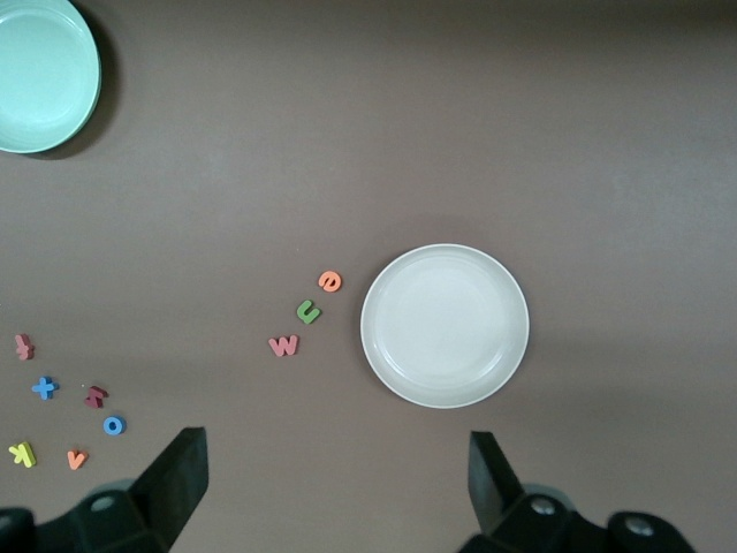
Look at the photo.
Say the depth of the surface at (x=484, y=88).
A) 20.5 inches
B) 9.5 inches
C) 44.7 inches
A) 20.5 inches

How far is the surface at (x=226, y=340) located from the surface at (x=484, y=88)?
A) 17.4 inches
B) 3.7 inches
C) 1.7 inches
D) 8.0 inches
A) 17.4 inches

The surface at (x=137, y=524) nearer to the lens than the surface at (x=226, y=340)?
A) Yes
B) No
A) Yes

Can you tell how far the surface at (x=627, y=181) is from the camera?
A) 39.6 inches
B) 20.5 inches
B) 20.5 inches

